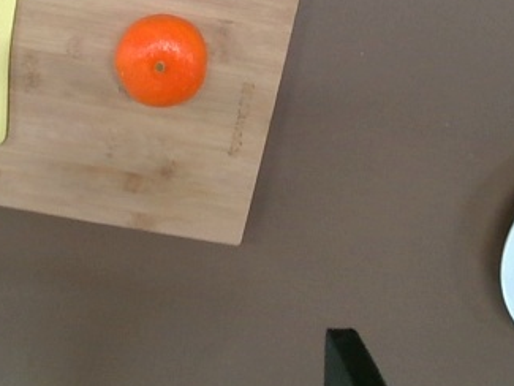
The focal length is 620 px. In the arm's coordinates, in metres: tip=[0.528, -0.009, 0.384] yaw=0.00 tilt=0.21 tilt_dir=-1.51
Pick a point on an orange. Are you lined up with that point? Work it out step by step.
Orange: at (160, 59)
Where the gripper would land: (165, 68)
Gap right in the picture ≈ -0.004 m
Gap up in the picture ≈ 0.007 m
Picture right, in the arm's axes = (cos(yaw), sin(yaw)) = (cos(0.00), sin(0.00)) = (1.000, 0.000)
Picture up, in the arm's axes = (-sin(yaw), cos(yaw)) = (0.000, 1.000)
Move = gap right * picture right + gap up * picture up = -0.004 * (1.000, 0.000) + 0.007 * (0.000, 1.000) = (-0.004, 0.007) m
Goal = tip + move = (0.528, -0.009) + (-0.004, 0.007) = (0.524, -0.002) m
Distance to move = sqrt((-0.004)^2 + 0.007^2) = 0.008 m
Lined up (within 0.02 m)? 0.008 < 0.02, so yes
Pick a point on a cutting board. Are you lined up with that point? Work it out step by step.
Cutting board: at (87, 154)
Where the gripper would land: (165, 68)
Gap right in the picture ≈ -0.073 m
Gap up in the picture ≈ -0.091 m
Picture right, in the arm's axes = (cos(yaw), sin(yaw)) = (cos(0.00), sin(0.00)) = (1.000, 0.000)
Picture up, in the arm's axes = (-sin(yaw), cos(yaw)) = (0.000, 1.000)
Move = gap right * picture right + gap up * picture up = -0.073 * (1.000, 0.000) + (-0.091) * (0.000, 1.000) = (-0.073, -0.091) m
Goal = tip + move = (0.528, -0.009) + (-0.073, -0.091) = (0.455, -0.100) m
Distance to move = sqrt((-0.073)^2 + (-0.091)^2) = 0.117 m
Lined up (within 0.02 m)? 0.117 >= 0.02, so no
